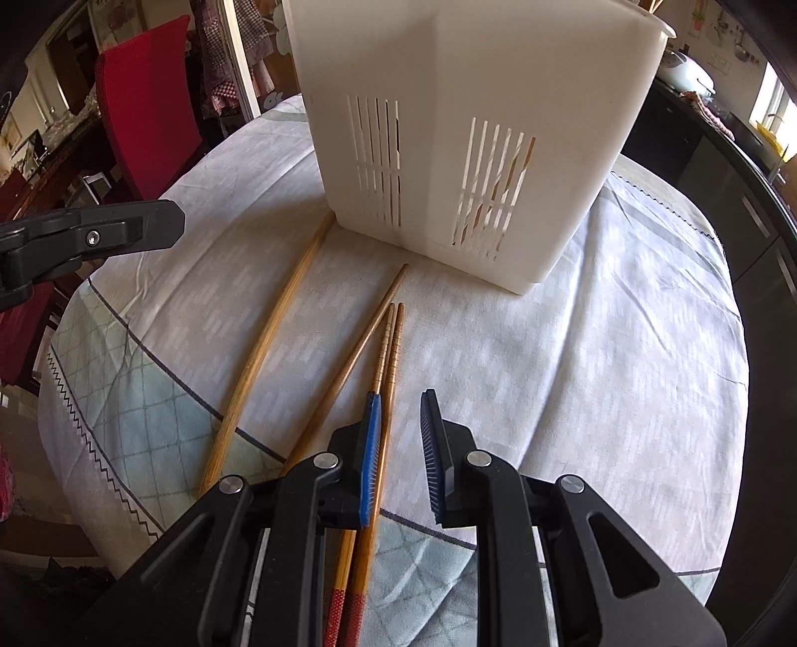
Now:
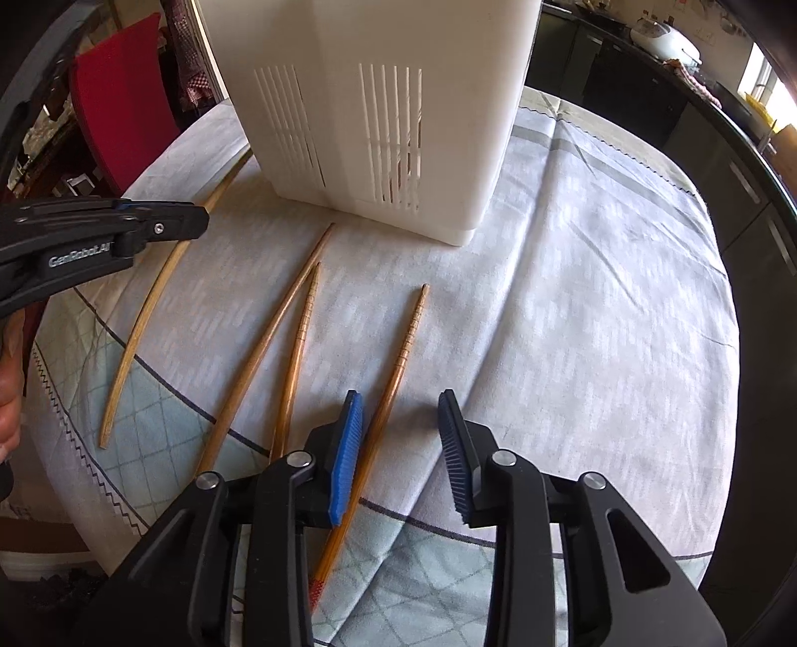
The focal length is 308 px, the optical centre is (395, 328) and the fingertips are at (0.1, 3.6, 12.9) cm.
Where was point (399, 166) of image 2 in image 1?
[477, 216]
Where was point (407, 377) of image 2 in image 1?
[481, 420]
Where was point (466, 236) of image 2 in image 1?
[532, 287]
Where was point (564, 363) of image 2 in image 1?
[610, 405]
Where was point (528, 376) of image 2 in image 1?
[582, 417]
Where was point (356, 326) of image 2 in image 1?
[433, 369]
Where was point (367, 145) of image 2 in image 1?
[459, 194]
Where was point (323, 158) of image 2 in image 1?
[405, 198]
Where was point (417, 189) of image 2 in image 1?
[499, 241]
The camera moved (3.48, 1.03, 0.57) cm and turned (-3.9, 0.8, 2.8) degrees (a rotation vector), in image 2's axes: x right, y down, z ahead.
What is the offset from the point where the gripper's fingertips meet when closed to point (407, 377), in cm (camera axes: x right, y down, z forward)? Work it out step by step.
Match in image 1: (481, 420)
Lens distortion: small
With the camera's turn undone = (481, 420) rotated by (3.9, -0.8, -2.8) degrees = (479, 393)
Shift in x = 479 - 407 = 72 px
Pixels from centre = 479 - 395 = 84 px
Depth = (focal length · move right - pixels from centre · move ahead) / shift = (308 · 3.48 - 84 · 0.57) / 72 = (1071.84 - 47.88) / 72 = 1023.96 / 72 = 14.2 cm
Right of the camera = (x - centre x) · depth / focal length = (407 - 395) · 14.2 / 308 = 0.6 cm
Down from the camera = (y - centre y) · depth / focal length = (377 - 328) · 14.2 / 308 = 2.3 cm
From the fingertips = (right, down, depth) - fingertips = (0.6, 2.3, 14.2) - (0.1, 3.6, 12.9) = (0.5, -1.3, 1.3) cm
Is that point where the fingertips would close? no
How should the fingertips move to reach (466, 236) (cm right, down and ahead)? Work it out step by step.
Match in image 1: (532, 287)
Lens distortion: too large to triangulate
Depth by eye ≈ 14.9 cm
Right of the camera ≈ 3.6 cm
Down from the camera ≈ -4.7 cm
From the fingertips = (right, down, depth) - fingertips = (3.6, -4.7, 14.9) - (0.1, 3.6, 12.9) = (3.5, -8.3, 2.0) cm
Is that point where the fingertips would close? no
